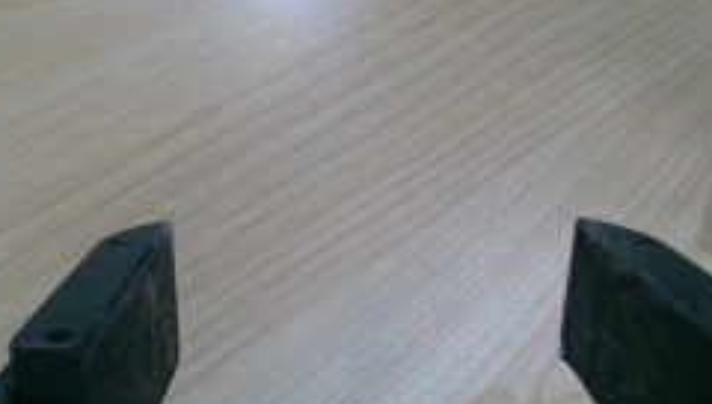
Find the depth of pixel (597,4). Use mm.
around 251 millimetres
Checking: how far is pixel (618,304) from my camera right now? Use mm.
around 92 millimetres
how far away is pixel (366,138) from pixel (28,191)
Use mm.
around 105 millimetres
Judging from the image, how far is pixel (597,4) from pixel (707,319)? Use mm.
around 203 millimetres
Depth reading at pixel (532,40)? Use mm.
around 237 millimetres
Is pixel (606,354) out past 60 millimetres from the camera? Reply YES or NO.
YES
